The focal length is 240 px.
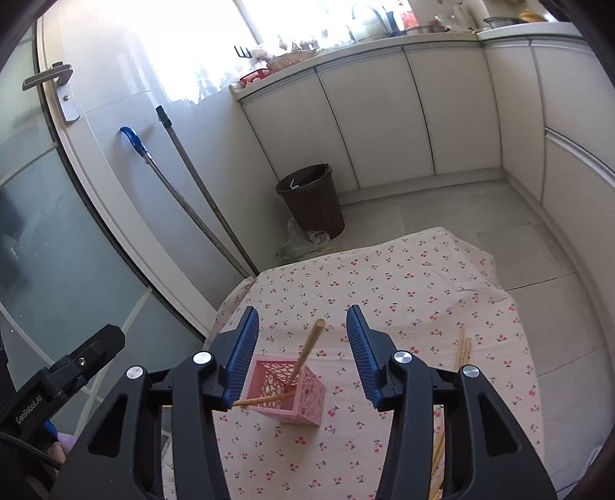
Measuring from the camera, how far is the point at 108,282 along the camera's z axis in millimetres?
324

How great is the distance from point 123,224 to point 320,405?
46.4 cm

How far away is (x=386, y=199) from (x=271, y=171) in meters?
0.611

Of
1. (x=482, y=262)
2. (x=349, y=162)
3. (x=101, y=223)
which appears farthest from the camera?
(x=349, y=162)

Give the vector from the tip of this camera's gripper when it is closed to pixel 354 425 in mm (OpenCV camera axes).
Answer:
(69, 199, 129)

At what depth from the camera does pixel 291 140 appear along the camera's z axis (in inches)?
41.27

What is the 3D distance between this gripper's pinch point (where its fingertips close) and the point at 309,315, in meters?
0.321

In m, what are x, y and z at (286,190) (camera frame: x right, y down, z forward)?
(-0.070, -0.259, 0.943)

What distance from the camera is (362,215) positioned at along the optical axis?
1121mm

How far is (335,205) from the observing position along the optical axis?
1.014 meters

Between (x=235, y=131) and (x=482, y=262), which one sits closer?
(x=482, y=262)

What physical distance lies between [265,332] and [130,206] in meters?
0.377

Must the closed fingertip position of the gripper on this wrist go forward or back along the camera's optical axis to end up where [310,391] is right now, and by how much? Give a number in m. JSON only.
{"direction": "forward", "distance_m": 0.138}

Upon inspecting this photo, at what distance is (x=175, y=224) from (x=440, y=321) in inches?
26.39

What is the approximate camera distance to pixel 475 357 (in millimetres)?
251

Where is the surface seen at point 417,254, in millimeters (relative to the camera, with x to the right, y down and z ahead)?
(234, 0, 447)

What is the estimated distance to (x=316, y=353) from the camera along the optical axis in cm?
37.7

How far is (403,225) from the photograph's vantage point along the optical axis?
95.5 centimetres

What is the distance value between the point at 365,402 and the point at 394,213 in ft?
3.019

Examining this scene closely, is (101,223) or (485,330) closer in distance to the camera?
(485,330)

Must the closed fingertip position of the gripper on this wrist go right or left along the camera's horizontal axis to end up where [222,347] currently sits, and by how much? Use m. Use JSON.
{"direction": "left", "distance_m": 0.034}

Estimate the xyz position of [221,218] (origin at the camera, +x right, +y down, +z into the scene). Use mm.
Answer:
(-245, -106, 675)

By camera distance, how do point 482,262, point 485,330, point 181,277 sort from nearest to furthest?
point 485,330
point 482,262
point 181,277

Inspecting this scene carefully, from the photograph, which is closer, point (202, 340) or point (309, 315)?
point (309, 315)

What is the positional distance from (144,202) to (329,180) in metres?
0.698

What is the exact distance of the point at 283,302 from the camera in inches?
19.70

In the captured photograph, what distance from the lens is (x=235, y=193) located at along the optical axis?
88.7cm
